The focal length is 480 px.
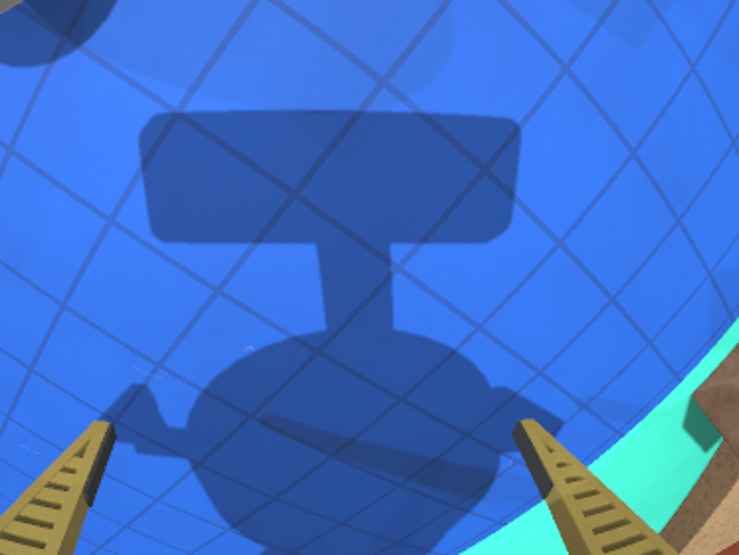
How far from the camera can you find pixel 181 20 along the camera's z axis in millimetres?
70

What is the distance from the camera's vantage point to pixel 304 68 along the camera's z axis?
3.07 inches

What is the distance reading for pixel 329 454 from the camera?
0.419ft

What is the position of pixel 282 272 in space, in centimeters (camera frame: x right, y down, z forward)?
(-1.8, -0.1, 9.7)

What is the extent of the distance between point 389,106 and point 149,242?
55 mm

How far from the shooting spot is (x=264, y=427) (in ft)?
0.39

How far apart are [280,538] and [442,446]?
6.7 centimetres

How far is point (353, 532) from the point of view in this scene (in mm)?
151

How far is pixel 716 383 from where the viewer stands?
14.0 cm

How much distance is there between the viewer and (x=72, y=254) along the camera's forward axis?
0.289ft

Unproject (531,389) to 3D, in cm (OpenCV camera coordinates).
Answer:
(4.5, 3.1, 12.6)

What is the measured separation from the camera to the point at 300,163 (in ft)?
0.28

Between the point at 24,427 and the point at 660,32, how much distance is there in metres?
0.20

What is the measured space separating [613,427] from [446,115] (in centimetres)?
12.0

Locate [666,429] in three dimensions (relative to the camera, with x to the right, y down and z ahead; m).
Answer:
(0.115, 0.059, 0.155)

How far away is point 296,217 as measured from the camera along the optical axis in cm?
9.2
